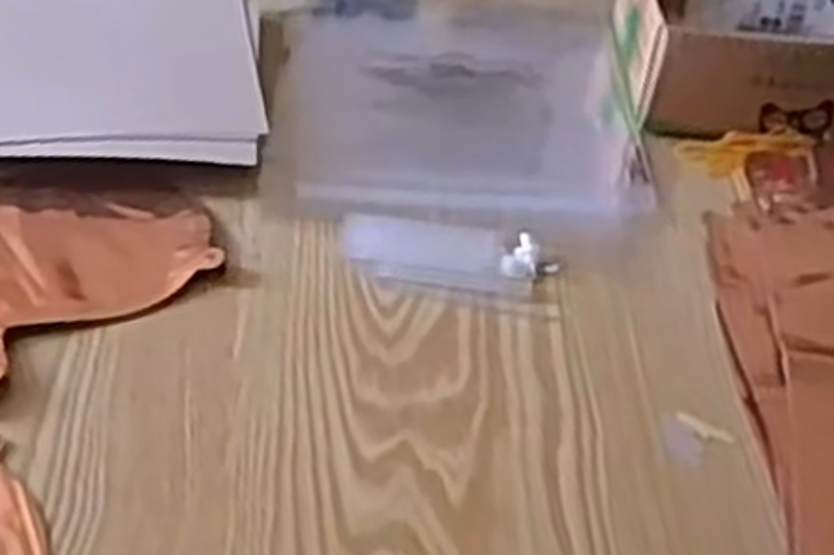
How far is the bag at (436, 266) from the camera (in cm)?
67.5
